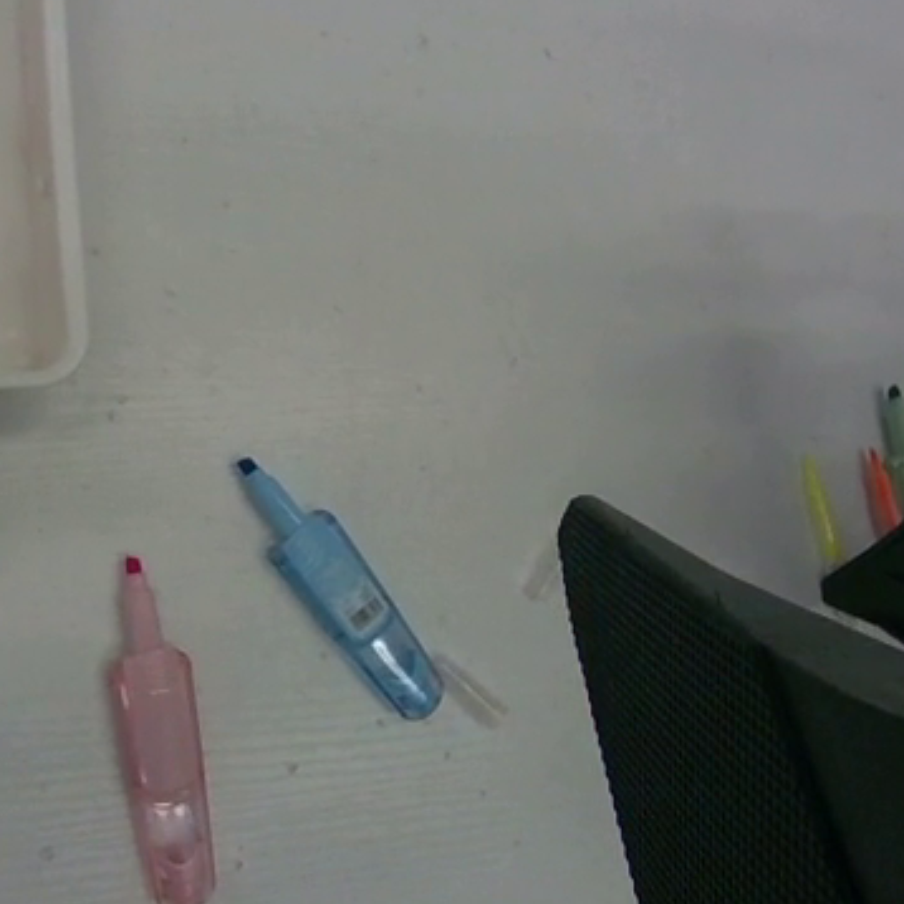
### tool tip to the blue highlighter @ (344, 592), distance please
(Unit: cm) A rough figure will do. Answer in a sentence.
The blue highlighter @ (344, 592) lies roughly 20 cm from the fingertips.

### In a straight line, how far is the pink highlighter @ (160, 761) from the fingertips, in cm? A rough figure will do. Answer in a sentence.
The distance separating the pink highlighter @ (160, 761) from the fingertips is 20 cm.

